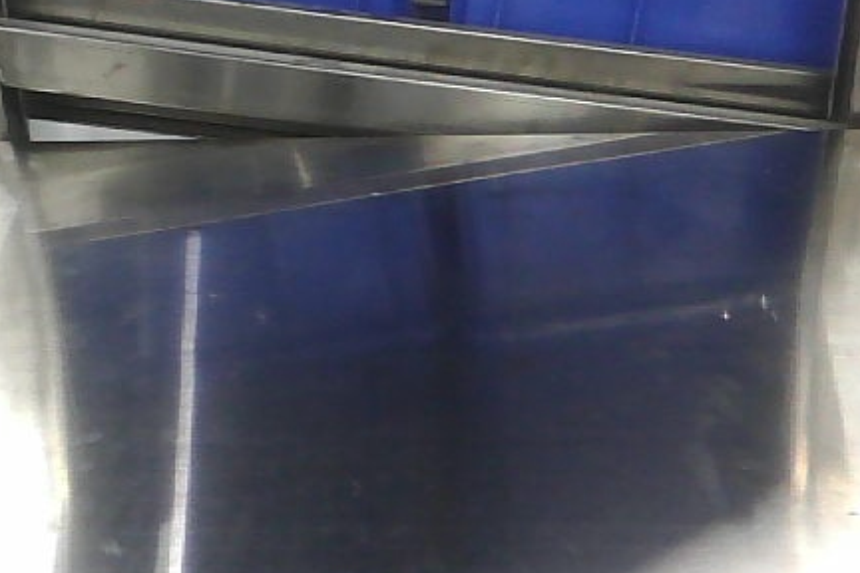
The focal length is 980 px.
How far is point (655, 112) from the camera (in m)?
0.695
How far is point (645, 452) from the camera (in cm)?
32.4
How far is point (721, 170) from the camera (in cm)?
74.6
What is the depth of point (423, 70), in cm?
69.3
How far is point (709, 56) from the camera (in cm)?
71.7
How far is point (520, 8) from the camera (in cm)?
71.1
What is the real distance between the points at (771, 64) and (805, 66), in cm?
2.6
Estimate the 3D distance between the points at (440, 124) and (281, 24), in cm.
13.2
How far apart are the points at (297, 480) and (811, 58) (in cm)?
57.0
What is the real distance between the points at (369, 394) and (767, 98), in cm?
46.0
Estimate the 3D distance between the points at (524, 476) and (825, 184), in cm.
48.9
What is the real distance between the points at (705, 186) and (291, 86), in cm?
32.7
